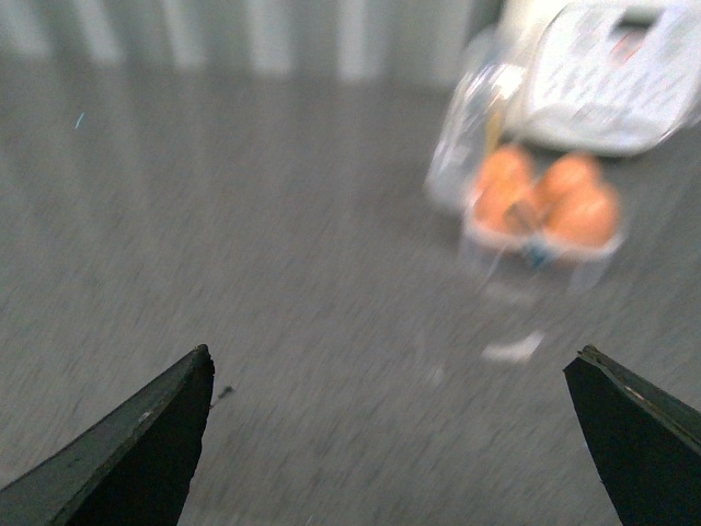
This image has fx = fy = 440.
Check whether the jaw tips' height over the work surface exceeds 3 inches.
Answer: Yes
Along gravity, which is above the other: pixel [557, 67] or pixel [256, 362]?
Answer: Pixel [557, 67]
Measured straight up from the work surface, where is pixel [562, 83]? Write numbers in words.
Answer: Three inches
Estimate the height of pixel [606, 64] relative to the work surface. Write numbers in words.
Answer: Four inches
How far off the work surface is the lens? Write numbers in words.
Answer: Seven inches
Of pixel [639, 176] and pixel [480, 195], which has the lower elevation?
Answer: Pixel [639, 176]
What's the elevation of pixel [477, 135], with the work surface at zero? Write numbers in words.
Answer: Four inches
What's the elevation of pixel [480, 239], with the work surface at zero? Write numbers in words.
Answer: One inch
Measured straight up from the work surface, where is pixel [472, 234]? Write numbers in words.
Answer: One inch
